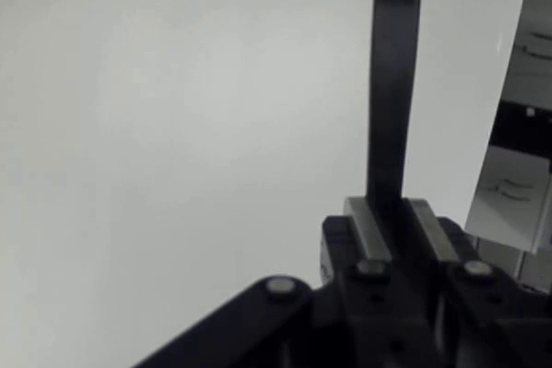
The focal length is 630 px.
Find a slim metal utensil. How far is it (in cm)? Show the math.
Pixel: (399, 7)
Edges: (371, 32), (417, 35)
Apparent size = √((417 − 371)² + (35 − 32)²) = 46 px
Actual size ≈ 1.1 cm
Depth = focal length × actual size ÷ apparent size = 630 × 1.1 ÷ 46 = 15.1 cm
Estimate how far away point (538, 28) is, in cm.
273.2
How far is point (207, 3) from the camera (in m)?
0.215
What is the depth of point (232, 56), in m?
0.236
